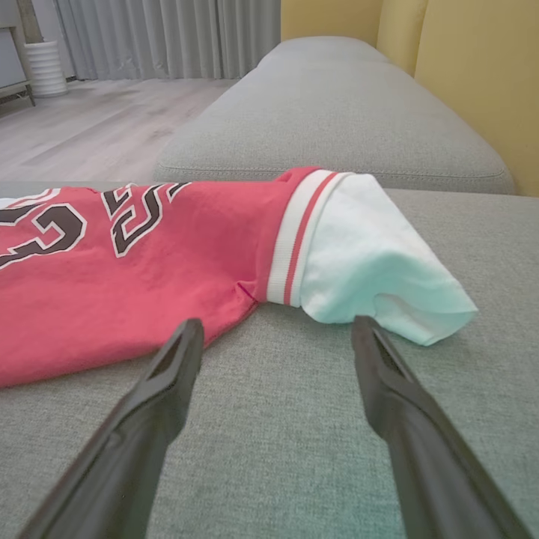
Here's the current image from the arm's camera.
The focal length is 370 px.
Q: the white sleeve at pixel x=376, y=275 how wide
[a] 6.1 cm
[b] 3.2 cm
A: a
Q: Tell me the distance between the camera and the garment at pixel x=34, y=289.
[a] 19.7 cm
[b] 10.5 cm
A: a
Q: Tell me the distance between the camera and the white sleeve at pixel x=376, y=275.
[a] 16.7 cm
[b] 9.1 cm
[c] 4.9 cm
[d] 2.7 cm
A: a
